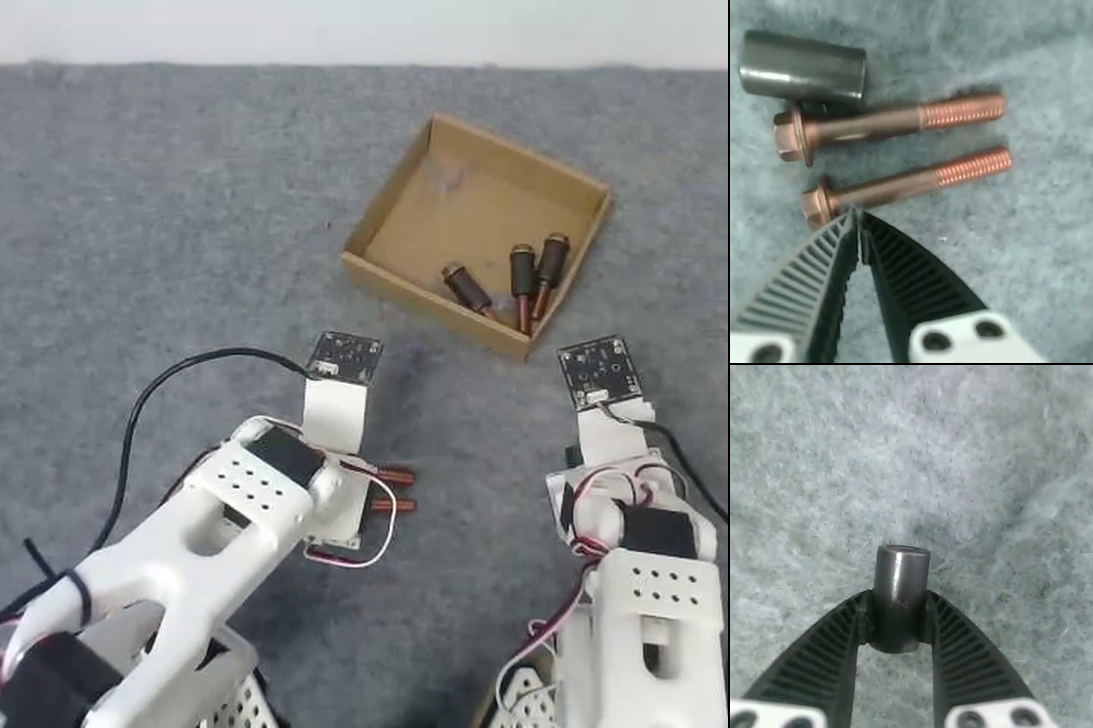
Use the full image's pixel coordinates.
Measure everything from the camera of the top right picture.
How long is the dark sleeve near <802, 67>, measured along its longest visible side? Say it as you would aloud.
forty-one millimetres

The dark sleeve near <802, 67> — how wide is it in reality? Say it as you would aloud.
twenty millimetres

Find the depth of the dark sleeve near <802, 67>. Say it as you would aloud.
one hundred thirteen millimetres

